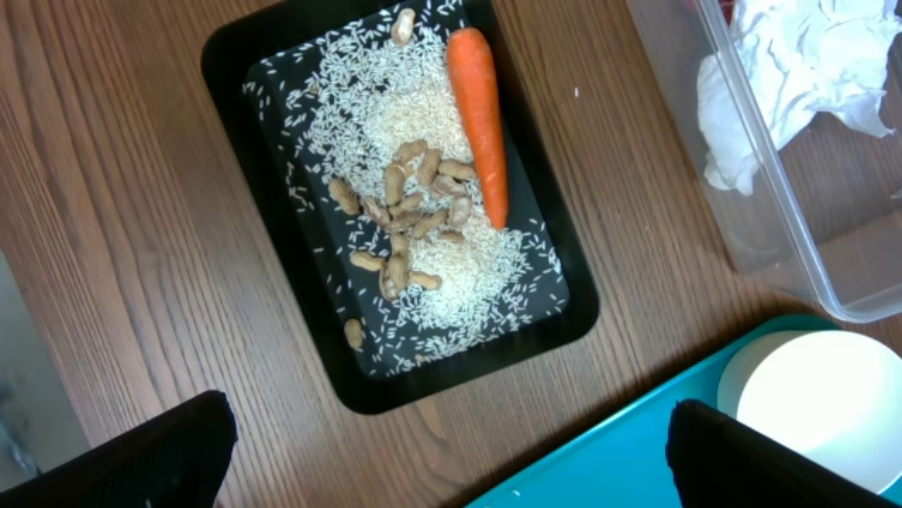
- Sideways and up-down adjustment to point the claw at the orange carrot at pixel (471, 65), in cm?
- 1.2cm right / 5.2cm up
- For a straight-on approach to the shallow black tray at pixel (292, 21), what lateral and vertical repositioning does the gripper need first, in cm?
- 10.7cm left / 7.8cm up
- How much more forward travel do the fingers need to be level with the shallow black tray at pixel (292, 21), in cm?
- approx. 27.1cm
